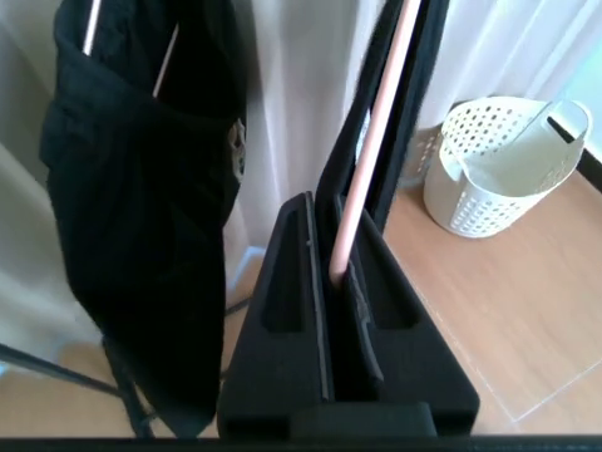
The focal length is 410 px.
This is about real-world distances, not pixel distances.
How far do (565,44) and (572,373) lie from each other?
0.96 m

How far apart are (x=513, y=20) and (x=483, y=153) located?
58.9 cm

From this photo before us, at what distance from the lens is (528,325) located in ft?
4.24

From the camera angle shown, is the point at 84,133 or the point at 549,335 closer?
the point at 84,133

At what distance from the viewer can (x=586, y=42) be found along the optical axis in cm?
118.0

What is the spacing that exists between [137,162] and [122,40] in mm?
111

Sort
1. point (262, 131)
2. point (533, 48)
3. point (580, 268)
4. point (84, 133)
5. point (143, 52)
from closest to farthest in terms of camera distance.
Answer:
point (84, 133), point (143, 52), point (262, 131), point (533, 48), point (580, 268)

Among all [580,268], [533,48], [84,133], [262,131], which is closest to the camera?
[84,133]

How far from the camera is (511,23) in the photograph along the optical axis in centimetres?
97.2

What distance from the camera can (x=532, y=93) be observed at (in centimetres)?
135.2

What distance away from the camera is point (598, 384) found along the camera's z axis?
47.37 inches

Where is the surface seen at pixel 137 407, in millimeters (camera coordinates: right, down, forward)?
(-490, 543, 1200)

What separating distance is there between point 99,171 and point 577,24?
1.28 meters

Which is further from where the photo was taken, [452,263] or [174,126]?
[452,263]

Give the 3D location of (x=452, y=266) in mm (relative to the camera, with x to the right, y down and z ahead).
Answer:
(514, 139, 1397)

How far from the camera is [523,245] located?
1437 mm

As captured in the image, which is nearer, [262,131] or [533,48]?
[262,131]

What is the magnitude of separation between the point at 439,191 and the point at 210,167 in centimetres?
110.4

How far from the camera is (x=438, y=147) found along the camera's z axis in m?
1.28

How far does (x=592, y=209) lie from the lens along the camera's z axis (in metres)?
1.51

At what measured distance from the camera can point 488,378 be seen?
121.5 centimetres

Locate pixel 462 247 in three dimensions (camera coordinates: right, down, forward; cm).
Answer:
(56.2, 7.6, 143.2)

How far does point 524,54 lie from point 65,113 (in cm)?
122.3
